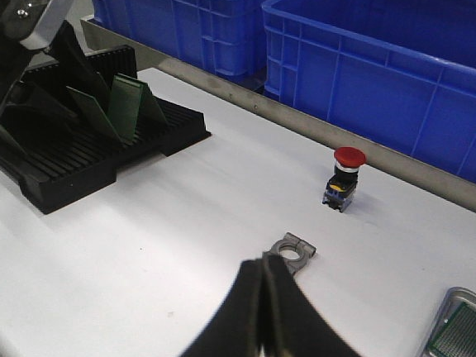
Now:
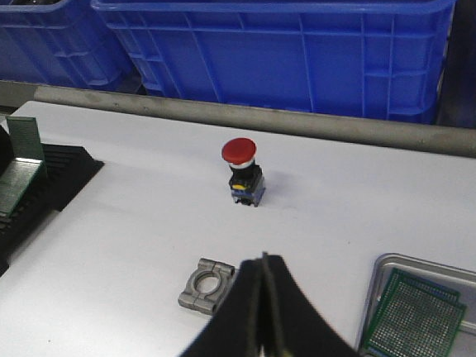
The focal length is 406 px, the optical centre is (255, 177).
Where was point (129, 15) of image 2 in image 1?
[290, 23]
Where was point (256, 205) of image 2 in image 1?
[341, 211]
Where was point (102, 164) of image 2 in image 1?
[210, 134]
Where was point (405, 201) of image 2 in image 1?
out of view
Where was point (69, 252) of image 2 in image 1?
[169, 189]
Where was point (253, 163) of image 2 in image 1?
[356, 172]
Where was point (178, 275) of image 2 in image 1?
[263, 239]
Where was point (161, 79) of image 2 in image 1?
[284, 87]
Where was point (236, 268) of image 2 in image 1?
[317, 252]
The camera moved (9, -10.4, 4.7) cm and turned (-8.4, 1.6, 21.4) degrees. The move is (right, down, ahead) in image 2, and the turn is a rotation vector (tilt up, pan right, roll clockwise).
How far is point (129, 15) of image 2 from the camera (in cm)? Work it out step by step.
Same point in image 1: (290, 23)
Lens distortion: small
With the camera's turn undone = (290, 23) rotated by (8.4, -1.6, -21.4) degrees = (207, -49)
Disparity in x = 207 - 129 = 78 px
Pixels from centre = 207 - 255 = -48 px
Depth = (focal length × move right - pixels from centre × move ahead) / disparity = (406 × 9 - (-48) × 4.7) / 78 = (3654 - (-225.6)) / 78 = 3879.6 / 78 = 49.7 cm
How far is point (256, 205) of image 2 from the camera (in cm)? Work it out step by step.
Same point in image 1: (341, 211)
Lens distortion: small
With the camera's turn undone = (341, 211) rotated by (8.4, -1.6, -21.4) degrees = (325, 121)
Disparity in y = 121 - 205 = -84 px
Pixels from centre = 121 - 177 = -56 px
Depth = (focal length × move down - pixels from centre × move ahead) / disparity = (406 × (-10.4) - (-56) × 4.7) / (-84) = (-4222.4 - (-263.2)) / (-84) = -3959.2 / (-84) = 47.1 cm
